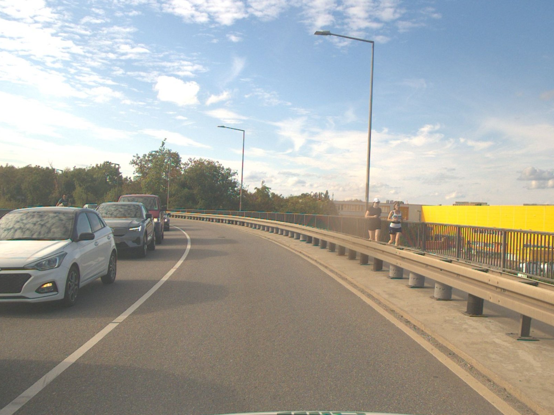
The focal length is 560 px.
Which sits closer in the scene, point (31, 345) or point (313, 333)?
point (31, 345)

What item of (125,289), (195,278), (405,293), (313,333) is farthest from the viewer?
(195,278)

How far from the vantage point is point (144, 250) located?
1652cm

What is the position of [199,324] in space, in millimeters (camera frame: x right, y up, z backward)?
(-1015, -1464, -7381)

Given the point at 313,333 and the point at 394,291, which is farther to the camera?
the point at 394,291

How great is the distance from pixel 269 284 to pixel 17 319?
4.70 meters

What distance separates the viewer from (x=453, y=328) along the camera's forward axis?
677 cm

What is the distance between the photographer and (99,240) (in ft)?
33.7

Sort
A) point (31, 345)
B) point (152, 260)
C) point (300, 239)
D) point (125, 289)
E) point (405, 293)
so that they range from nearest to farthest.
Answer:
point (31, 345), point (405, 293), point (125, 289), point (152, 260), point (300, 239)

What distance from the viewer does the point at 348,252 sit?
57.6 ft

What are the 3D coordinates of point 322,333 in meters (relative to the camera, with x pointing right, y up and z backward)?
(0.56, -1.48, -6.83)

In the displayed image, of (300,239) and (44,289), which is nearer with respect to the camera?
(44,289)

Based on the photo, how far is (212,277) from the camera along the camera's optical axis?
40.3 feet

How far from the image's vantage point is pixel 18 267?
802cm

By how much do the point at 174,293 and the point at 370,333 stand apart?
4371 millimetres

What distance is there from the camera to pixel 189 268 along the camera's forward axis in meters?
13.7

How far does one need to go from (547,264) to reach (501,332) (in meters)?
5.03

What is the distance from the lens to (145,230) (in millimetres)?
16496

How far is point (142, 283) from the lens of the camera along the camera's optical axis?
11278 mm

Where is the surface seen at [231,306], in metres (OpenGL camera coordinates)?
(-0.70, -1.47, -8.68)

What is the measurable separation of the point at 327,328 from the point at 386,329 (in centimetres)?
75

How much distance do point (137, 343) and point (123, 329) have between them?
81 centimetres

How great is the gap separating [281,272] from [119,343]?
7106 mm
